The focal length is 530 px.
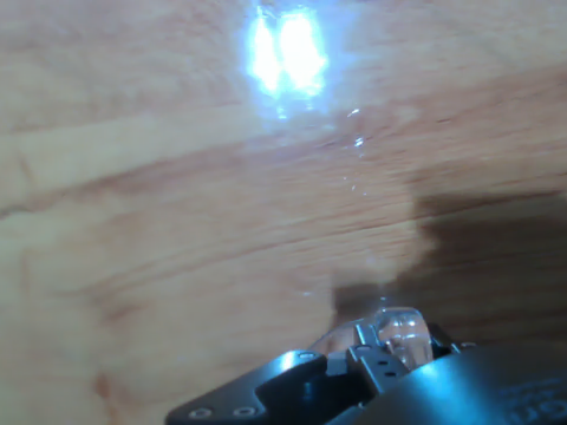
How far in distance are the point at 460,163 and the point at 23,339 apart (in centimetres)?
34.3

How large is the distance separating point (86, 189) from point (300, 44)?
181mm

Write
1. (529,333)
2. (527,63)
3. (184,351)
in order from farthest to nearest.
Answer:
1. (184,351)
2. (529,333)
3. (527,63)

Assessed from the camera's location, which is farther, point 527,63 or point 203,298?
point 203,298

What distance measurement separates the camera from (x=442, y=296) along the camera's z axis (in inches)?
14.49

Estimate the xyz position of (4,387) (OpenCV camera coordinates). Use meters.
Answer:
(-0.213, 0.134, 0.419)

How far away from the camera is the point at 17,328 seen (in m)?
0.41

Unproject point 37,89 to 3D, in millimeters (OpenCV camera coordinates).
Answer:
(-169, -85, 379)

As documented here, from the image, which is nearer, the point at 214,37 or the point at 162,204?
the point at 214,37

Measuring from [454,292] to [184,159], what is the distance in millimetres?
208

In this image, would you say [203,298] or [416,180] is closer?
[416,180]

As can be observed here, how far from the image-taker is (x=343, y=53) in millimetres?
350

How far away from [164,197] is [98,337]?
11.8 centimetres

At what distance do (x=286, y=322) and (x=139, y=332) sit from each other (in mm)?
109

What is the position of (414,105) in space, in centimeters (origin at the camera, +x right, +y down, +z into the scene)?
(8.6, -7.1, 35.0)

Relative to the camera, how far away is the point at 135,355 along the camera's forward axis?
0.40 metres

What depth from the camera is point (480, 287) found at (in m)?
0.36

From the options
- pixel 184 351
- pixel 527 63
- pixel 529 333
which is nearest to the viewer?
pixel 527 63

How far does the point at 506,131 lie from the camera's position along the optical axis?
345mm

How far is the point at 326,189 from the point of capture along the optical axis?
0.37 metres

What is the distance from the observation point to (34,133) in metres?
0.38

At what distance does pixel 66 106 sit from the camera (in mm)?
378

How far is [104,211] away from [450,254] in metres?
0.24
